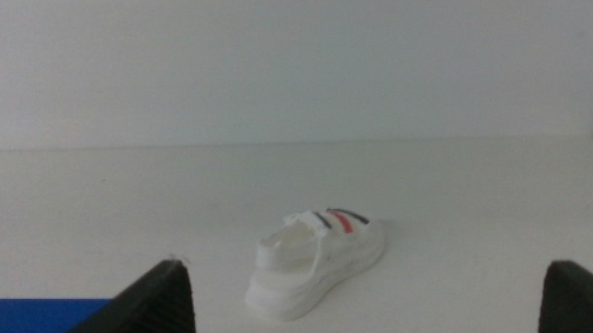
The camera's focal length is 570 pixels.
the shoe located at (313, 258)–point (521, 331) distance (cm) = 15.0
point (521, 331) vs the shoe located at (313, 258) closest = point (521, 331)
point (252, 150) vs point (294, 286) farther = point (252, 150)
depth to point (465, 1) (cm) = 58.2
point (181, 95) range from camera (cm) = 66.5
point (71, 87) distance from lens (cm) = 68.1
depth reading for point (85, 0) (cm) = 62.8
